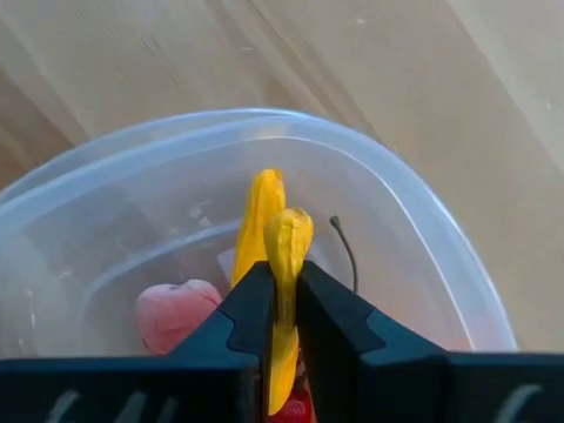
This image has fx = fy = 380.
1. Work out how far pixel (192,139) is from the camera's viewpoint. In cm, please. Leave out the unit.
13.6
2. Can you tell how far the tupperware at pixel (432,264) is from the camera in cm? Leave out the unit.
14.7
3. Between pixel (275,309) and pixel (65,183), what's closest to the camera?
pixel (275,309)
4. I want to know how far pixel (313,192) is from the camera. In cm, please. Leave out the unit.
14.1
5. camera to pixel (514,283) distance pls
In cm, please. Leave out the unit.
15.4
6. What's the distance to pixel (93,28) from the camera position in cm? Leave out the unit.
13.3
7. Tell me the distance from the camera to pixel (288,25). In cm, please. Leave out the unit.
13.9
